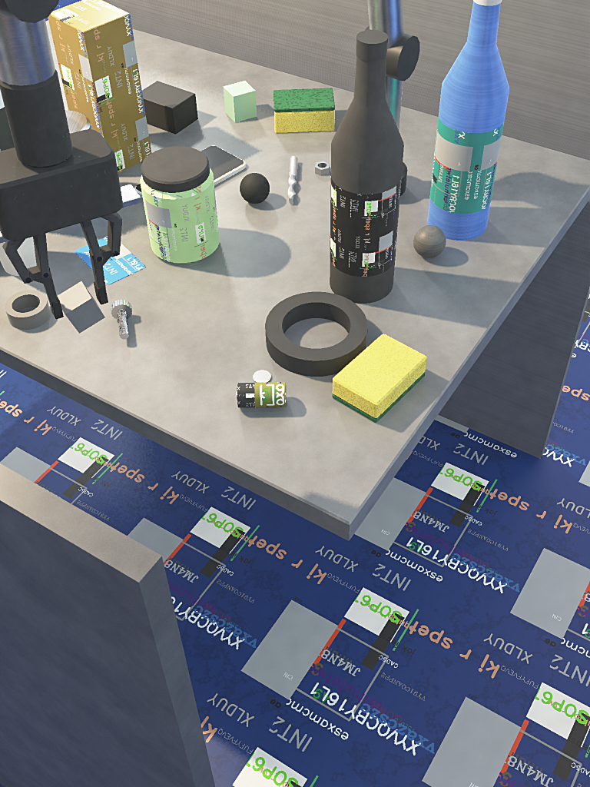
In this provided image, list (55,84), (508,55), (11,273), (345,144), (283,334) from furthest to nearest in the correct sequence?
1. (508,55)
2. (11,273)
3. (283,334)
4. (345,144)
5. (55,84)

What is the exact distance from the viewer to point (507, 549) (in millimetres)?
1642

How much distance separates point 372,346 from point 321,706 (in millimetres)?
749

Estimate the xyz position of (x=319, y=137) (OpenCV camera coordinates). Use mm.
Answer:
(35, -373, 1293)

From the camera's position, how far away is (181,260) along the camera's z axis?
3.560ft

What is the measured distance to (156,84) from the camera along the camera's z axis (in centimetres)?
132.6

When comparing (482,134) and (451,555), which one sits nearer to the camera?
(482,134)

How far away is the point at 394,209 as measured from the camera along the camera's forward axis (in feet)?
3.152

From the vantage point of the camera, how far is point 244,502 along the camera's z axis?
172.7cm

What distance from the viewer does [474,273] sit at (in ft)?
3.515

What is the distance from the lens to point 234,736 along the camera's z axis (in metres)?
1.411

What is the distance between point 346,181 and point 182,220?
219 mm

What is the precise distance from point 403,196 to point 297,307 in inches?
11.24

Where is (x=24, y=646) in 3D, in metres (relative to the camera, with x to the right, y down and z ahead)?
(-0.218, 0.204, 0.717)

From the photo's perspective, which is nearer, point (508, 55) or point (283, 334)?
point (283, 334)

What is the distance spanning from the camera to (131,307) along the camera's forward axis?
1.024 meters

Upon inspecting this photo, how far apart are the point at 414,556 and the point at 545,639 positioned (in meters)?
0.269
